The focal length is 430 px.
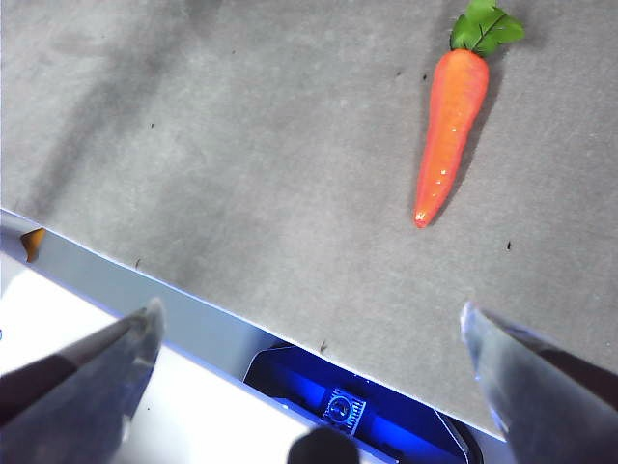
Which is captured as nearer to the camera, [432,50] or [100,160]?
[432,50]

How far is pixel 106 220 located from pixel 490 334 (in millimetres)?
456

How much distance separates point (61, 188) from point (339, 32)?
0.367 metres

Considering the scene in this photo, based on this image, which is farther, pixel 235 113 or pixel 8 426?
pixel 235 113

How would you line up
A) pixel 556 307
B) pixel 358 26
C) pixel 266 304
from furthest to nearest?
pixel 358 26
pixel 266 304
pixel 556 307

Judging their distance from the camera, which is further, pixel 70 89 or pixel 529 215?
pixel 70 89

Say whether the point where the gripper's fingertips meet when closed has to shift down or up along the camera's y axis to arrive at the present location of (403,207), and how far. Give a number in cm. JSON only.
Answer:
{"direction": "up", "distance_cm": 4.5}

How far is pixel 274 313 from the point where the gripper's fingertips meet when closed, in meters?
0.251

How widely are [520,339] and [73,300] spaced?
477 millimetres

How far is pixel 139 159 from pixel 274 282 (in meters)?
0.226

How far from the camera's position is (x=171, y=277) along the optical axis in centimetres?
42.7

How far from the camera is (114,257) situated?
0.460 metres

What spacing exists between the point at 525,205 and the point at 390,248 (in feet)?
0.346

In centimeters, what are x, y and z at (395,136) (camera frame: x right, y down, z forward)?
(6.9, -8.2, 38.1)

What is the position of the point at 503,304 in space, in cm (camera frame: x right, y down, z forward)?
(13.4, 5.3, 31.4)

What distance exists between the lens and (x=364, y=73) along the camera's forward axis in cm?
40.9

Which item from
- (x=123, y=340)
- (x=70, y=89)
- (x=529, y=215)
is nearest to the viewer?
(x=123, y=340)

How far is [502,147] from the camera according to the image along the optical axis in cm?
34.3

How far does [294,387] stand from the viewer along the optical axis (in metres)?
1.011

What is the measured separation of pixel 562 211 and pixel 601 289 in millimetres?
59

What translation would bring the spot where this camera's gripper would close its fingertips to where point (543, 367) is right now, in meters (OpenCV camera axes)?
(0.050, 0.004, -0.037)

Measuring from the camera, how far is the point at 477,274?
0.326 m

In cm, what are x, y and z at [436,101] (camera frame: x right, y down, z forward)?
(9.4, -10.1, 34.2)

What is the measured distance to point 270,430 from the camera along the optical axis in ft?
1.140

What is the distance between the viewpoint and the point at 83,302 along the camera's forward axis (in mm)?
462

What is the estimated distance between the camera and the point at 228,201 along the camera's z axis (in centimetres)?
42.6

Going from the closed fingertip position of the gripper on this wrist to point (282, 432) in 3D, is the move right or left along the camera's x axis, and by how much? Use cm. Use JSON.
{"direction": "left", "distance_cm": 2.7}
